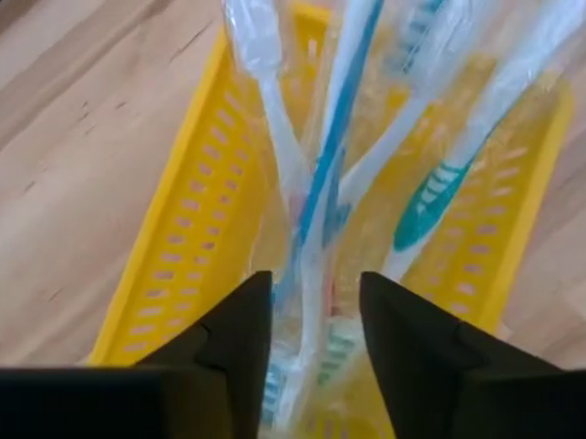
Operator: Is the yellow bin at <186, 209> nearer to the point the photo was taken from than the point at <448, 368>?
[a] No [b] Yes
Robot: [a] No
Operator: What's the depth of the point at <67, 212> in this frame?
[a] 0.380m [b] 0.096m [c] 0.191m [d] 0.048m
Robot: [c] 0.191m
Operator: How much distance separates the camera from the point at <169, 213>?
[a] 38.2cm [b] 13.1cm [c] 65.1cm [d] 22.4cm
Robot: [b] 13.1cm
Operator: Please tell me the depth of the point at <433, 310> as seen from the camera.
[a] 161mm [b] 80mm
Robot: [b] 80mm
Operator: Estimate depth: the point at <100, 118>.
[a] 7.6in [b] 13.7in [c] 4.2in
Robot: [a] 7.6in
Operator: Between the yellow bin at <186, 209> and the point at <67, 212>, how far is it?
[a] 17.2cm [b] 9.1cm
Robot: [b] 9.1cm
